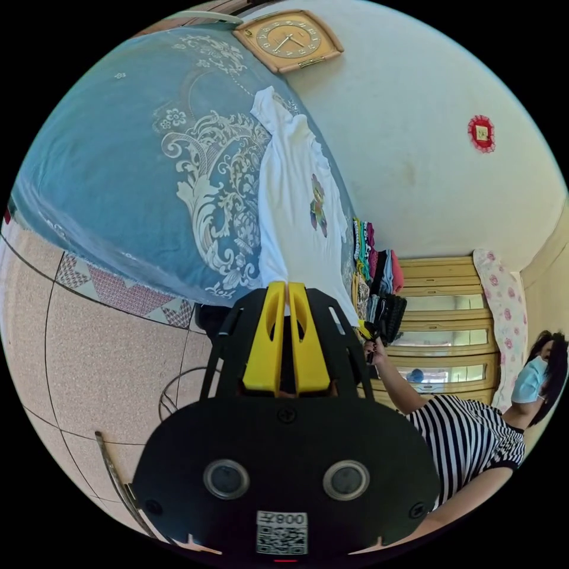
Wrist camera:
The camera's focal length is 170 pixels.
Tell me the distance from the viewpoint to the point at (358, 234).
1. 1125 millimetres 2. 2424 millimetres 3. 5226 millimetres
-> 1. 1125 millimetres
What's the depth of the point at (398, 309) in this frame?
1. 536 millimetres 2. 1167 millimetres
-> 2. 1167 millimetres
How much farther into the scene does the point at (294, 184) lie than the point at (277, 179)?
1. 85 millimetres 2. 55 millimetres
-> 1. 85 millimetres
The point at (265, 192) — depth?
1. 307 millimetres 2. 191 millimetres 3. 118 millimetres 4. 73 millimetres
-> 1. 307 millimetres
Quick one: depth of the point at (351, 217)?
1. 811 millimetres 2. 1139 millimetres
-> 2. 1139 millimetres
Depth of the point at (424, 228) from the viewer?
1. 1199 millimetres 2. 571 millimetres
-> 1. 1199 millimetres
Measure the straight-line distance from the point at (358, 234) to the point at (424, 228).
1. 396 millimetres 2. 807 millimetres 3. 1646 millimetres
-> 2. 807 millimetres
